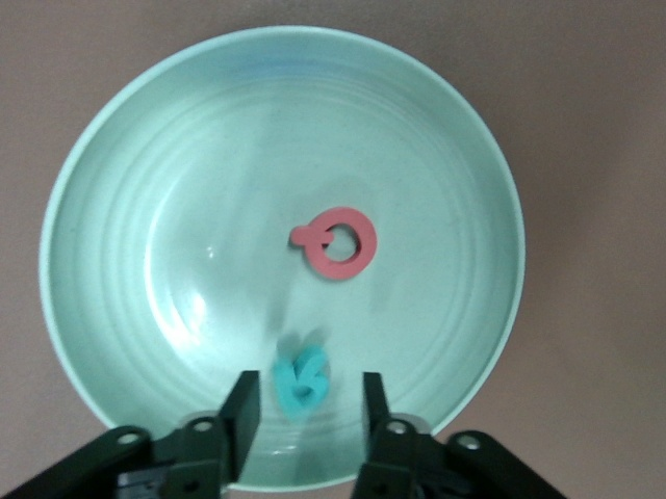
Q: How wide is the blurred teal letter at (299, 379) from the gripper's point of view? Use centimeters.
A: About 2.5 cm.
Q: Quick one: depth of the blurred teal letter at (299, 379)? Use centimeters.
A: Roughly 19.4 cm from the viewpoint.
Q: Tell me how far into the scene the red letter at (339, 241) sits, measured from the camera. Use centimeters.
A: It's roughly 19.0 cm from the lens.
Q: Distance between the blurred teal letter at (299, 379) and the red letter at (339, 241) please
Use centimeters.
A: Looks like 6.9 cm.
